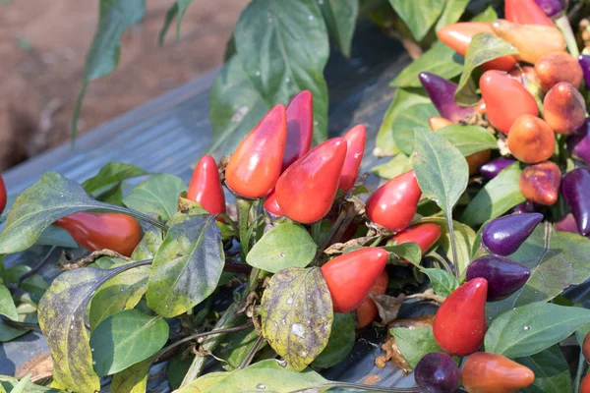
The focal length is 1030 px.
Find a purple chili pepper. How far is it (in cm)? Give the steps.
Pixel: (499, 275)
Edge pixels: (467, 267), (524, 282)
Apparent size = √((524 − 467)² + (282 − 267)²) = 59 px
True size ≈ 2.2 cm
Depth = focal length × true size ÷ apparent size = 1030 × 2.2 ÷ 59 = 38.4 cm
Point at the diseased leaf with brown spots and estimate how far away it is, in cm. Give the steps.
Pixel: (297, 314)
Edge pixels: (297, 268), (298, 370)
Apparent size = √((298 − 297)² + (370 − 268)²) = 102 px
True size ≈ 3.9 cm
Depth = focal length × true size ÷ apparent size = 1030 × 3.9 ÷ 102 = 39.4 cm
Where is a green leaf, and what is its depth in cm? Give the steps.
Pixel: (186, 266)
Edge pixels: (162, 315), (211, 215)
Apparent size = √((211 − 162)² + (315 − 215)²) = 111 px
True size ≈ 4.4 cm
Depth = focal length × true size ÷ apparent size = 1030 × 4.4 ÷ 111 = 40.8 cm
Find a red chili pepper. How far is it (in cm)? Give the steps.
Pixel: (259, 156)
Edge pixels: (241, 195), (283, 105)
Apparent size = √((283 − 241)² + (195 − 105)²) = 99 px
True size ≈ 4.0 cm
Depth = focal length × true size ÷ apparent size = 1030 × 4.0 ÷ 99 = 41.6 cm
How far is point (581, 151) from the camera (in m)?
0.477
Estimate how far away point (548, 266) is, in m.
0.442
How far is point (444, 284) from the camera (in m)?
0.405
